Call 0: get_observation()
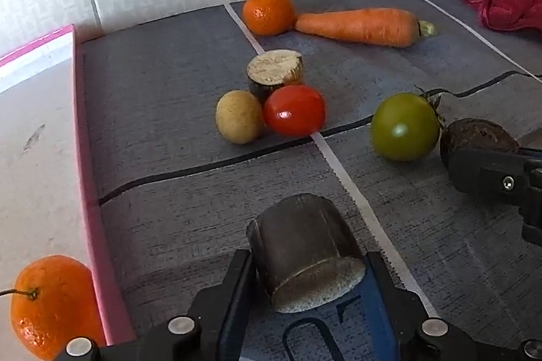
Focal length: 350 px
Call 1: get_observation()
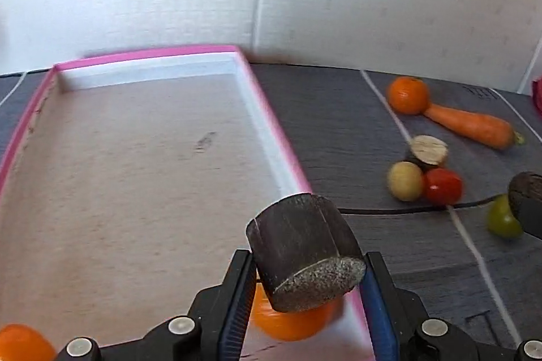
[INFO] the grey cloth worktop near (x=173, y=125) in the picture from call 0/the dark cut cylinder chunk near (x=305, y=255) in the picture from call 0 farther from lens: grey cloth worktop
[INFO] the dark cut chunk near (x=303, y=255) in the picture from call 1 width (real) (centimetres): 3
